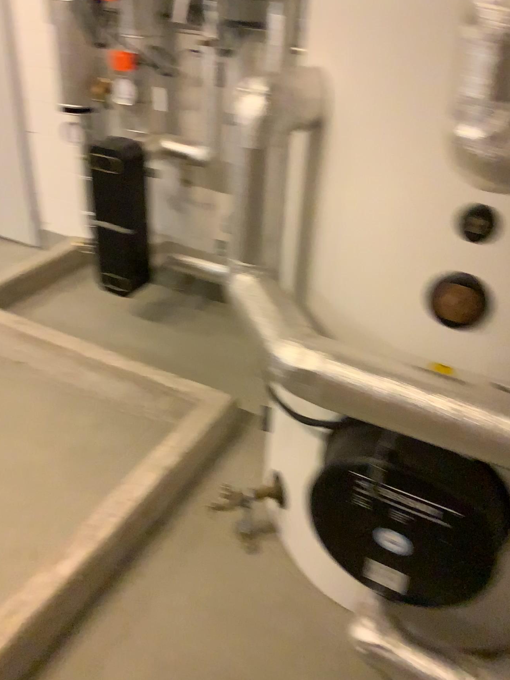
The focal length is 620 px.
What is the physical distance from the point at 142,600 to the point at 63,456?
592 millimetres

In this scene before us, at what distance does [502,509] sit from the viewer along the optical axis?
1222 mm

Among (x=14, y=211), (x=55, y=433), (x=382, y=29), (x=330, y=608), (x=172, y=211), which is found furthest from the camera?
(x=14, y=211)

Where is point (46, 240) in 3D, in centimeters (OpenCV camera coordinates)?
(-107, -51, 319)

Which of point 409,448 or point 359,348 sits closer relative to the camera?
point 359,348

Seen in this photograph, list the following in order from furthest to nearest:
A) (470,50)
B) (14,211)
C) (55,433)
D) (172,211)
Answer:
(14,211) > (172,211) > (55,433) > (470,50)

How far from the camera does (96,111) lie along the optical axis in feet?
8.58

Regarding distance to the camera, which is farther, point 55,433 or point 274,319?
point 55,433

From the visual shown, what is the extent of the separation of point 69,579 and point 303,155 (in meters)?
1.10

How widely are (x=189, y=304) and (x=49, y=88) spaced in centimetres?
118

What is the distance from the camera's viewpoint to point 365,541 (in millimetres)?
1273

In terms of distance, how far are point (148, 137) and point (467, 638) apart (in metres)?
2.05

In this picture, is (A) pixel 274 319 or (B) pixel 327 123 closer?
(B) pixel 327 123

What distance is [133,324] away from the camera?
2650 millimetres

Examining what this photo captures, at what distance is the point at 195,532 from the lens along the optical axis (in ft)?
5.77

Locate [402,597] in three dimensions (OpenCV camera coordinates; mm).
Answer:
(303, 526, 1297)

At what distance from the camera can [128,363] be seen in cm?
223

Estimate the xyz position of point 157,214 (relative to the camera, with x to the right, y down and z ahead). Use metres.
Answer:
(-0.42, -0.55, 2.69)

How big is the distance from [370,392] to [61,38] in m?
2.39

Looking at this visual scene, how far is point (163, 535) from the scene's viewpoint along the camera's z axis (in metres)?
1.75

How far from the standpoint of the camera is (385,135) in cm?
105

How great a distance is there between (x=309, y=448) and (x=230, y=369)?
85cm

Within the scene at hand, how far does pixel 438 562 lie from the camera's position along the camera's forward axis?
1.27m
